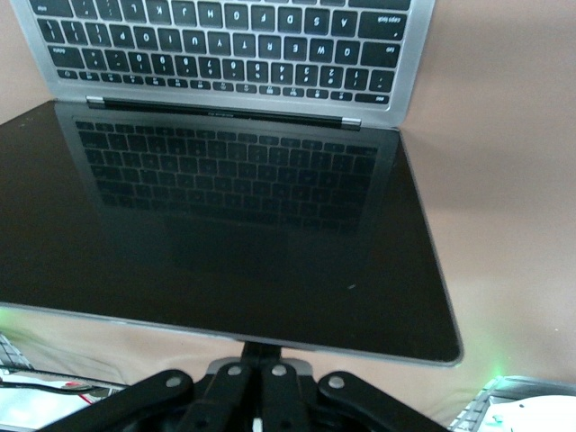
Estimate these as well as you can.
### Can you tell if the surface at [91, 337] is more than 400 millimetres away from the camera?
(A) No (B) Yes
B

### Which is closer: the surface at [299, 55], the surface at [50, 99]?
(A) the surface at [299, 55] (B) the surface at [50, 99]
A

### How far does the surface at [109, 147] lie from the point of view of this shot?
(A) 240 millimetres (B) 111 millimetres
A

### Tell me the distance from the viewpoint to the surface at [265, 402].
(A) 95 millimetres (B) 186 millimetres (C) 366 millimetres
A

### How far from the camera would you say the surface at [129, 242] is?
(A) 167 millimetres (B) 487 millimetres (C) 832 millimetres (D) 286 millimetres
A

### How far do you reckon the surface at [109, 147] is from the surface at [91, 337]?
(A) 666 millimetres (B) 458 millimetres
B

